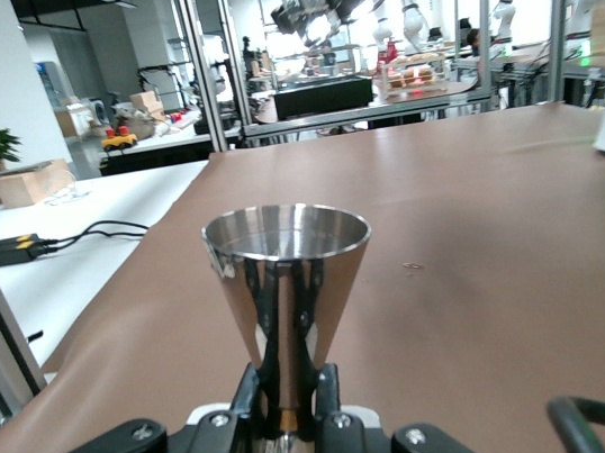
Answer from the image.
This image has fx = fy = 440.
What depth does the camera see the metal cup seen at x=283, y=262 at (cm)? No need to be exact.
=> 10 cm
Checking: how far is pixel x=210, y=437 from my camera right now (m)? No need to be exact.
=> 0.11 m
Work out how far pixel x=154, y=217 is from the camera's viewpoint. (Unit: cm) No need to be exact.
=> 102 cm
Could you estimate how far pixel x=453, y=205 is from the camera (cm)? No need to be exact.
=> 76 cm
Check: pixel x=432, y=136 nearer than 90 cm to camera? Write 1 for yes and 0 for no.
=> 0
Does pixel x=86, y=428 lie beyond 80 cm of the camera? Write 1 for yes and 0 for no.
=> 0
